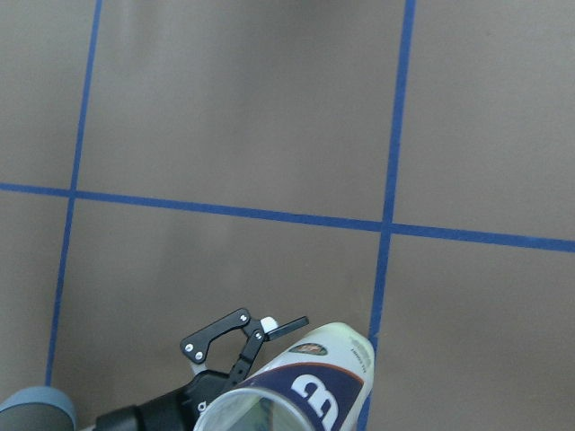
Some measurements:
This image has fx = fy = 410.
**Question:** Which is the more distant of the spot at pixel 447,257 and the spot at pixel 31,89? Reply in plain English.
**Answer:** Given the spot at pixel 447,257 and the spot at pixel 31,89, the farther one from the lens is the spot at pixel 31,89.

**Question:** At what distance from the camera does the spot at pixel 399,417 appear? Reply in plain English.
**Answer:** The distance between the lens and the spot at pixel 399,417 is 15.4 inches.

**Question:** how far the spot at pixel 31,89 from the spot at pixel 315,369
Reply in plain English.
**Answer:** The real-world distance between the spot at pixel 31,89 and the spot at pixel 315,369 is approximately 21.9 inches.

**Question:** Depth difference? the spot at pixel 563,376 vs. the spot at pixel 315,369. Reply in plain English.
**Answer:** Along the optical axis, the spot at pixel 563,376 is offset behind the spot at pixel 315,369 by 3.5 inches.

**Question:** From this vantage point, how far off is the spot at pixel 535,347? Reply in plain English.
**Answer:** Looking through the camera, the spot at pixel 535,347 is about 14.1 inches away.

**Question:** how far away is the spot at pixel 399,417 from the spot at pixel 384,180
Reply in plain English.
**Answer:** A straight line from the spot at pixel 384,180 to the spot at pixel 399,417 would be 8.9 inches long.

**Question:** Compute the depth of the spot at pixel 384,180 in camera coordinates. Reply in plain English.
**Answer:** The distance from the camera to the spot at pixel 384,180 is 16.0 inches.

